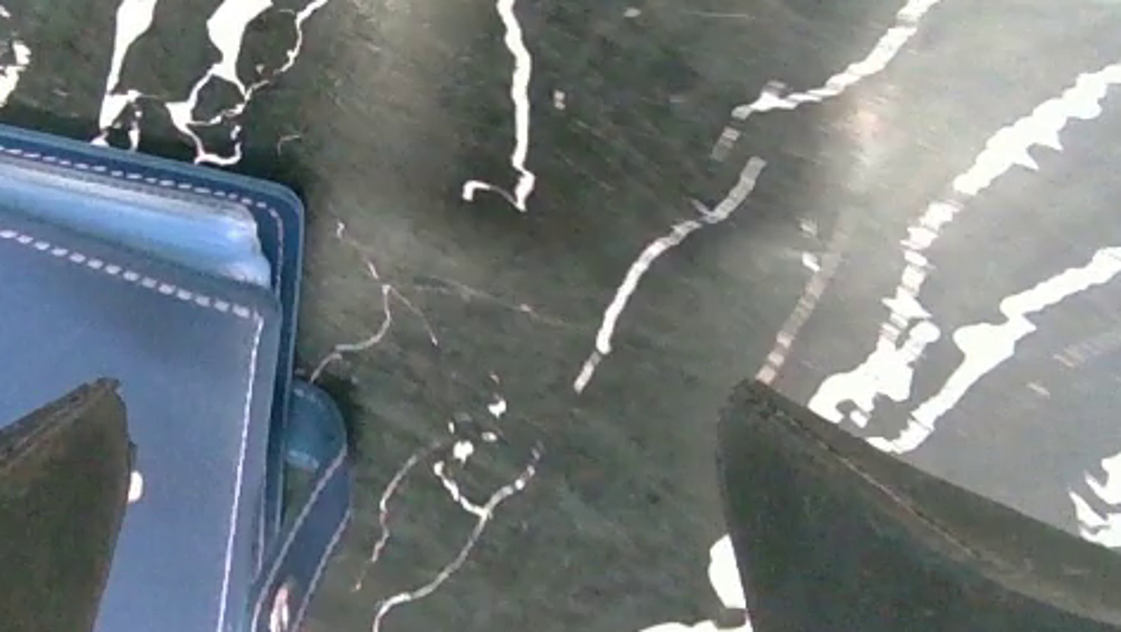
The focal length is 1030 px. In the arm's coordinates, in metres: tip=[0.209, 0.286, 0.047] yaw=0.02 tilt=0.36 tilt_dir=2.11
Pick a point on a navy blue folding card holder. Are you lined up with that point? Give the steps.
Navy blue folding card holder: pixel (86, 262)
Spot straight below the gripper: (456, 273)
Gap right in the picture ~ -0.054 m
Gap up in the picture ~ 0.012 m
Picture right, in the arm's axes = (cos(yaw), sin(yaw)) = (cos(0.02), sin(0.02)) = (1.000, 0.020)
Picture up, in the arm's axes = (-sin(yaw), cos(yaw)) = (-0.020, 1.000)
Move = gap right * picture right + gap up * picture up = -0.054 * (1.000, 0.020) + 0.012 * (-0.020, 1.000) = (-0.054, 0.011) m
Goal = tip + move = (0.209, 0.286) + (-0.054, 0.011) = (0.155, 0.297) m
Distance to move = sqrt((-0.054)**2 + 0.011**2) = 0.055 m
Lined up (within 0.02 m)? 0.055 >= 0.02, so no
